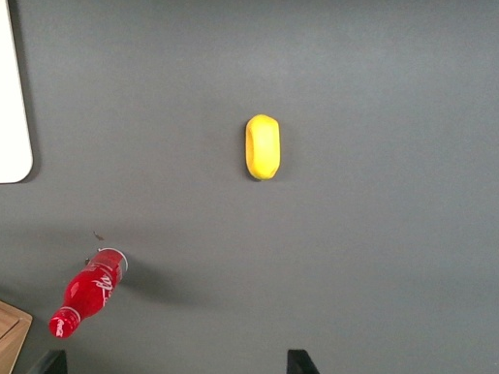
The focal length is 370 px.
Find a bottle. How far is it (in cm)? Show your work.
Position in the image: (89, 291)
Edges: (73, 280), (101, 306)
Span in the image = √((101 - 73)² + (306 - 280)²) = 38 px
True span ≈ 4.7 cm
Distance from the camera = focal length · true span / span in the image = 370 · 4.7 / 38 = 45.8 cm
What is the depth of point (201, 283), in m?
0.568
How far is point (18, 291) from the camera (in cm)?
58.8
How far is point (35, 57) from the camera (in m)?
0.486
